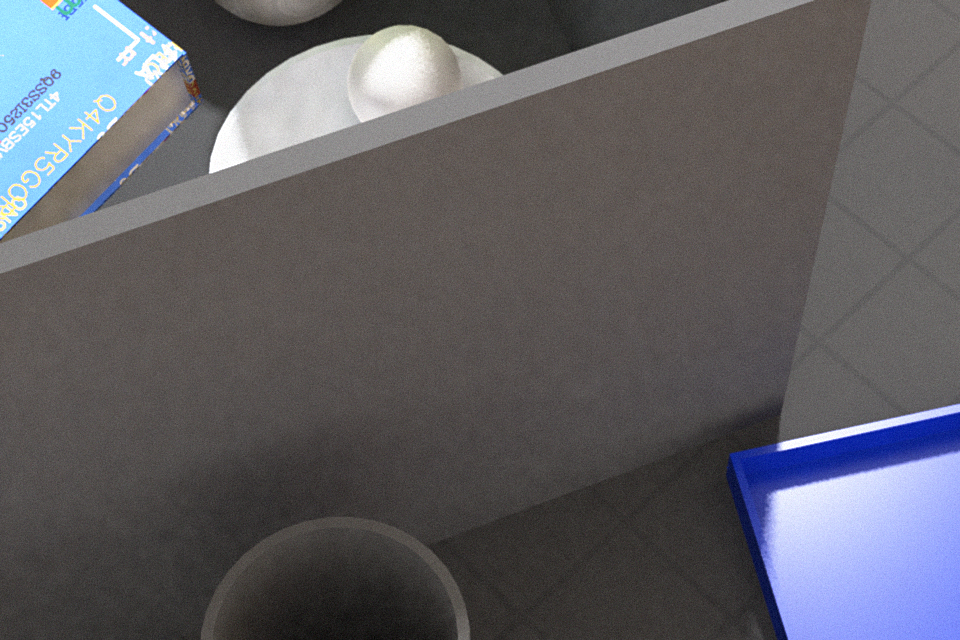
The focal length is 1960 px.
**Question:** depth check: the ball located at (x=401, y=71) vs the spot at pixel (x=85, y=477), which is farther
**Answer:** ball located at (x=401, y=71)

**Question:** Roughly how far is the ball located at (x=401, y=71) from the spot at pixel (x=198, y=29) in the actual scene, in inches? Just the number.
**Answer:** 4.2

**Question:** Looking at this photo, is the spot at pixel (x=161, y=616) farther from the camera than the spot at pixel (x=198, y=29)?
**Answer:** No.

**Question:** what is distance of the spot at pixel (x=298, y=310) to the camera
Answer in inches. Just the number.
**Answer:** 18.8

